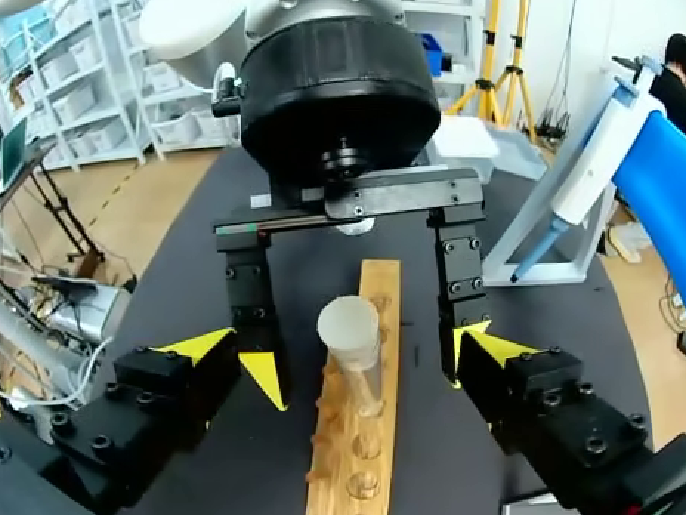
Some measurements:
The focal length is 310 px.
Quick one: how much further out is the pipette located at (580, 197) than pixel (413, 92) in centimetres? Answer: 10.4
What's the z-distance of pixel (380, 65) from the camera in centimetres? Answer: 7.0
If you measured from the camera, would pixel (240, 287) or pixel (388, 339) be closer? Answer: pixel (240, 287)
Pixel (317, 459) or pixel (507, 73), which one's closer? Answer: pixel (317, 459)
Depth estimate for pixel (398, 293), please. Give it in centimetres. Answer: 26.5
